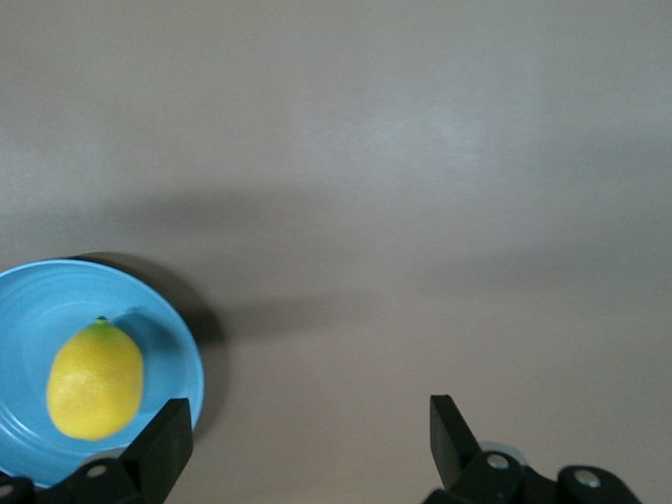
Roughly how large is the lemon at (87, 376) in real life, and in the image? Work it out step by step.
True span ≈ 7.3 cm
Edge pixels: (60, 349), (130, 419)
Apparent span = √((130 − 60)² + (419 − 349)²) = 99 px
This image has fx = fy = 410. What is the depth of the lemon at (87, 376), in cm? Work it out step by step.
Depth = focal length × true span ÷ apparent span = 410 × 7.3 ÷ 99 = 30.2 cm
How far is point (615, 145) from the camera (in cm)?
34.2
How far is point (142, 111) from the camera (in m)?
0.31
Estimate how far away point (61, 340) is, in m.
0.33
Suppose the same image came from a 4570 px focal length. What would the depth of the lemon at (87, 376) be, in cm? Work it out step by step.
Depth = focal length × true span ÷ apparent span = 4570 × 7.3 ÷ 99 = 337.0 cm
